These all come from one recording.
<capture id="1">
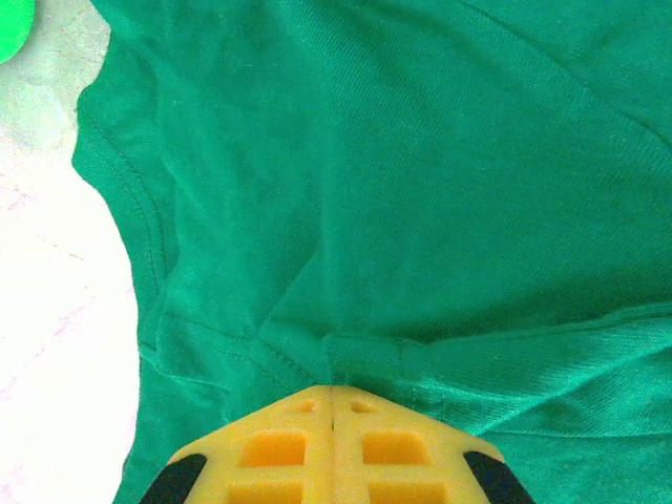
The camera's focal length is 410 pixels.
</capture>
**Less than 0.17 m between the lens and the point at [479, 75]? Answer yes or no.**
Yes

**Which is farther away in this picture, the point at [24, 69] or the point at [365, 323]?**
The point at [24, 69]

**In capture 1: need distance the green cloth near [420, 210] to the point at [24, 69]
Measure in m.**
Approximately 0.210 m

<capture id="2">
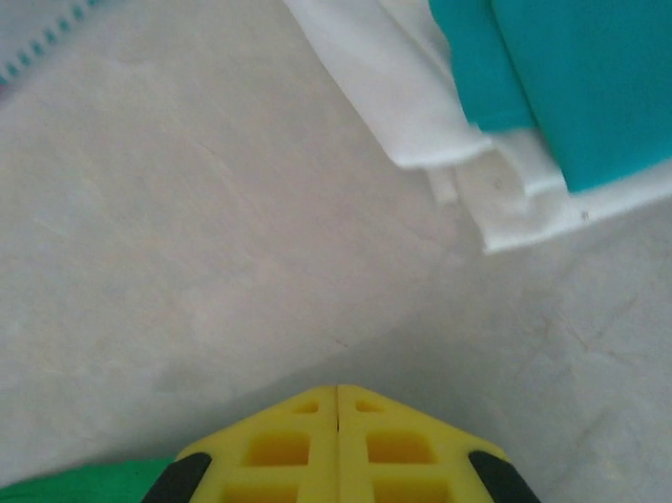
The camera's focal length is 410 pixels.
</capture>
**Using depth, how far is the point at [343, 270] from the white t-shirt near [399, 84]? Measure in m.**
Approximately 0.074 m

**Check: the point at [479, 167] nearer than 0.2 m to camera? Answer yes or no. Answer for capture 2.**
Yes

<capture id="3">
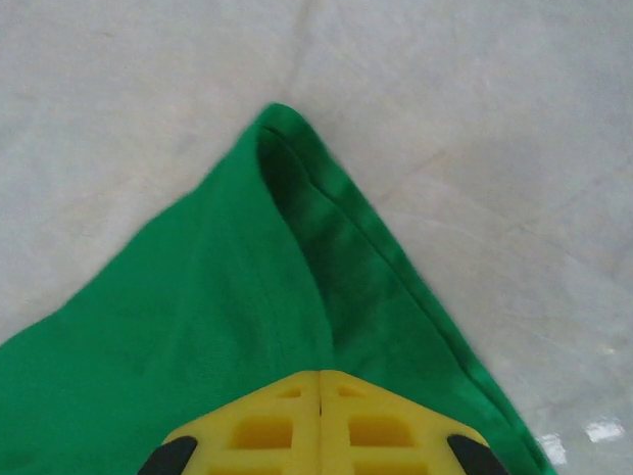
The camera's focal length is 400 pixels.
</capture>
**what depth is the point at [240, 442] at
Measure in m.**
Approximately 0.070 m

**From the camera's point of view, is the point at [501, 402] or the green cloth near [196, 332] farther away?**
The green cloth near [196, 332]

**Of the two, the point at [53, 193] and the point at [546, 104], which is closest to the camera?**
The point at [546, 104]

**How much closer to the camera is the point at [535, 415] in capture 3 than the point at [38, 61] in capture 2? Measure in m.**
0.110 m

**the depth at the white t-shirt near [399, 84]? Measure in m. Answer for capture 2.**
Approximately 0.127 m

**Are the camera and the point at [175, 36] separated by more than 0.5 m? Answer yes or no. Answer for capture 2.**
No

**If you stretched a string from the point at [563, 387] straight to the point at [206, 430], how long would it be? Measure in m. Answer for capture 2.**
Approximately 0.155 m

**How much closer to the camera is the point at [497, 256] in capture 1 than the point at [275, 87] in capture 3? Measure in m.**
0.044 m

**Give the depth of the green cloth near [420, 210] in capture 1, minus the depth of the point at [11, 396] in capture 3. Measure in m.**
-0.126 m

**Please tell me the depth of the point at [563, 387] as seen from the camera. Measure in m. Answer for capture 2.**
Approximately 0.142 m

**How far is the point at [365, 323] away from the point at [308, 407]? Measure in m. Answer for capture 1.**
Approximately 0.034 m

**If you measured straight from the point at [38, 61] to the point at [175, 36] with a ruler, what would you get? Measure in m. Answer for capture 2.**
Approximately 0.107 m

